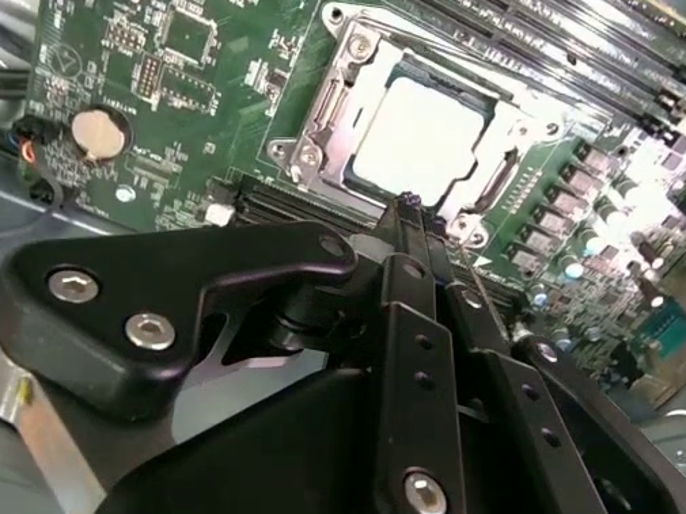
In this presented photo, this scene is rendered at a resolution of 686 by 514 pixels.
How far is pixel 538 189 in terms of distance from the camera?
0.224 metres

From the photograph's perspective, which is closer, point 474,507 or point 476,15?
point 474,507

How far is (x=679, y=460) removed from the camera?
0.685ft

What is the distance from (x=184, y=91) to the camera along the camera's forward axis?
8.27 inches

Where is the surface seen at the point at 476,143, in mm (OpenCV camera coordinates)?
(52, -44, 207)

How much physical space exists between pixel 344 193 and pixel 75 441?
0.171 metres

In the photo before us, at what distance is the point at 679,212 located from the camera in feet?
0.743

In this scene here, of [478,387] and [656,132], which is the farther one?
[656,132]

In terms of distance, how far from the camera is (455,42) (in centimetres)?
19.4

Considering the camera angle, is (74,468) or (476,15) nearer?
(74,468)

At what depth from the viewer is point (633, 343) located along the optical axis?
0.263 m

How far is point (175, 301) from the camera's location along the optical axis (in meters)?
0.078

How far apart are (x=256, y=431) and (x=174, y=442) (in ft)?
0.038

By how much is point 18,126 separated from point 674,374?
30.0 cm

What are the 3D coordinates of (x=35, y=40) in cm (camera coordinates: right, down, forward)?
(-11.2, -8.0, 20.3)

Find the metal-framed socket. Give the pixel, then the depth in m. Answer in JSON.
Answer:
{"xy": [330, 96], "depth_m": 0.203}

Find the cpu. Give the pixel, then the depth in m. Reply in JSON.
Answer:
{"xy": [423, 136], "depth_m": 0.206}

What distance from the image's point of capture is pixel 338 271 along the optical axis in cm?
10.7

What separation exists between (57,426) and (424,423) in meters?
0.047
